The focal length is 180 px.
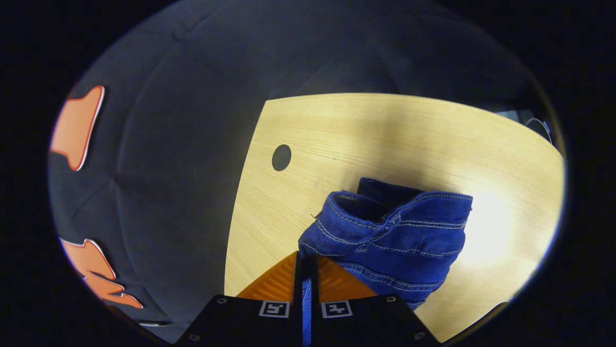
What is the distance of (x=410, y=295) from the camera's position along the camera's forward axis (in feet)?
0.376

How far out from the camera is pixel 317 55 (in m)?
0.376

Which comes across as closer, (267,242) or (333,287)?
(333,287)

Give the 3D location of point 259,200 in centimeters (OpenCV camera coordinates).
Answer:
(-10.5, 6.5, 36.1)

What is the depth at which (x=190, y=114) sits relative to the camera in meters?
0.274

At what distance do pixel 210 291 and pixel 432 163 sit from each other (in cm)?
72.3

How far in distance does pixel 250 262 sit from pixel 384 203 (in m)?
0.355

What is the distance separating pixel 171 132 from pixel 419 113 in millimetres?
406

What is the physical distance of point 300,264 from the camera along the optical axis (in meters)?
0.112

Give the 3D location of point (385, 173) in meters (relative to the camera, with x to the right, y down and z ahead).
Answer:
(0.094, -0.001, 0.195)

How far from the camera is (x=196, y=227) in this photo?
34.7 centimetres

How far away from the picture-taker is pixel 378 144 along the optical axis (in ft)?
0.680

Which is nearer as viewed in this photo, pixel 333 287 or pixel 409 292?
pixel 333 287

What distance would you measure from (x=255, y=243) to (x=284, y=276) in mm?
298

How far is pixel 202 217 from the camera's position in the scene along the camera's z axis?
0.359 meters

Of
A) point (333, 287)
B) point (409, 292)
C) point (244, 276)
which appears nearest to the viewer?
point (333, 287)

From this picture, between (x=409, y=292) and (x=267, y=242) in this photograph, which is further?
(x=267, y=242)

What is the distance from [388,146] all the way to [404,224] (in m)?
0.108

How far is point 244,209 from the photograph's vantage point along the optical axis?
399 mm

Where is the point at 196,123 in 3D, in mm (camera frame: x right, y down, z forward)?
(-227, -121, 292)

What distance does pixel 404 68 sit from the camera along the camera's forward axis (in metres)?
0.428

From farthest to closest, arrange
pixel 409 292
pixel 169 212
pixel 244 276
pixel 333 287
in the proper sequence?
pixel 244 276, pixel 169 212, pixel 409 292, pixel 333 287

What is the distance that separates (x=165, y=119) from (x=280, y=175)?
264 millimetres
